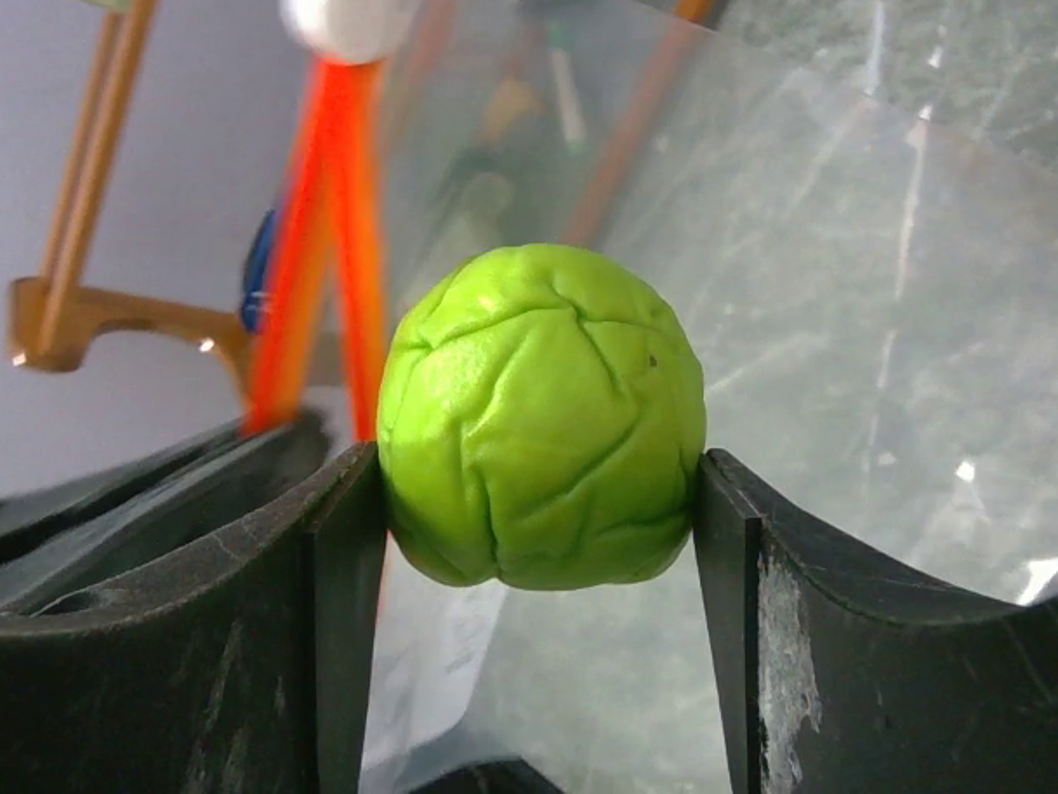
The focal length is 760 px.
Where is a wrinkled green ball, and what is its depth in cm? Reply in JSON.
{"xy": [542, 381], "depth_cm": 12.3}
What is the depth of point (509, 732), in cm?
53.6
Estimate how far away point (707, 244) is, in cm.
46.4
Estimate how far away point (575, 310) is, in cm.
12.9
